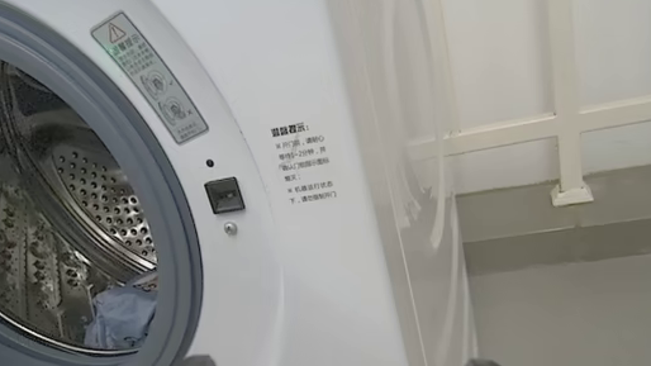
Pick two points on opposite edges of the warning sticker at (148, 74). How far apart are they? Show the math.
True span ≈ 8.2 cm
Endpoints: (106, 21), (197, 136)
Apparent span = sqrt((197 - 106)^2 + (136 - 21)^2) = 147 px
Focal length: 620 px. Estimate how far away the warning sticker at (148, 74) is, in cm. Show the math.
Distance = focal length * true span / apparent span = 620 * 8.2 / 147 = 34.6 cm
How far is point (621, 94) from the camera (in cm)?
105.6
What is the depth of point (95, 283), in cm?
74.4
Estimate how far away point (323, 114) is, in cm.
33.8
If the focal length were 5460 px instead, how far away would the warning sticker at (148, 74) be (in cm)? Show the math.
Distance = focal length * true span / apparent span = 5460 * 8.2 / 147 = 304.6 cm
